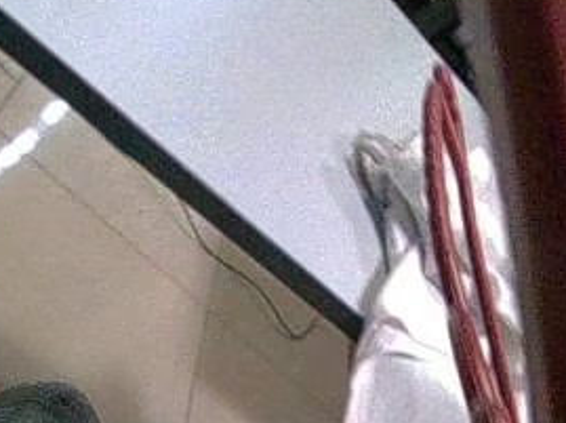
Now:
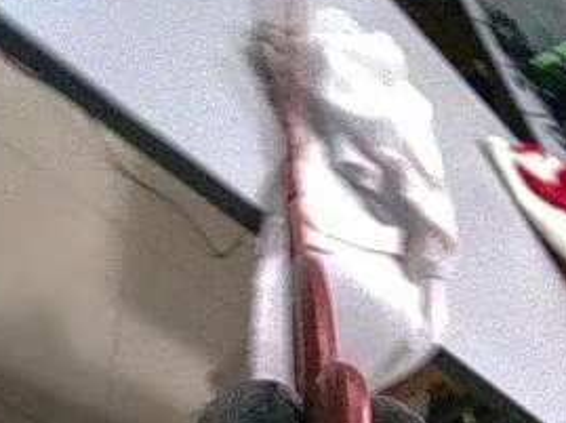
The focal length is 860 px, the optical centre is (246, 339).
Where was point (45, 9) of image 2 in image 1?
[178, 122]
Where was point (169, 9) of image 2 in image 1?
[284, 120]
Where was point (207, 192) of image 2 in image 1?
[310, 295]
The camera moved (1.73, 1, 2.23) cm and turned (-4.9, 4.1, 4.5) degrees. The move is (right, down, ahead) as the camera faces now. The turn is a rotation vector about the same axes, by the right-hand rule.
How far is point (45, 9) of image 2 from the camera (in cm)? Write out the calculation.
Match in image 1: (178, 122)
Lens distortion: small
With the camera's turn undone = (178, 122) rotated by (4.9, -4.1, -4.5) degrees = (93, 48)
Shift in x = 93 − 45 = 48 px
Pixels from centre = 93 − 246 = -153 px
Depth = (focal length × move right − pixels from centre × move ahead) / shift = (860 × 1.73 − (-153) × 2.23) / 48 = (1487.8 − (-341.19)) / 48 = 1828.99 / 48 = 38.1 cm
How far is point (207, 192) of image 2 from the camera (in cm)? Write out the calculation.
Match in image 1: (310, 295)
Lens distortion: small
With the camera's turn undone = (310, 295) rotated by (4.9, -4.1, -4.5) degrees = (242, 219)
Shift in x = 242 − 207 = 35 px
Pixels from centre = 242 − 246 = -4 px
Depth = (focal length × move right − pixels from centre × move ahead) / shift = (860 × 1.73 − (-4) × 2.23) / 35 = (1487.8 − (-8.92)) / 35 = 1496.72 / 35 = 42.8 cm
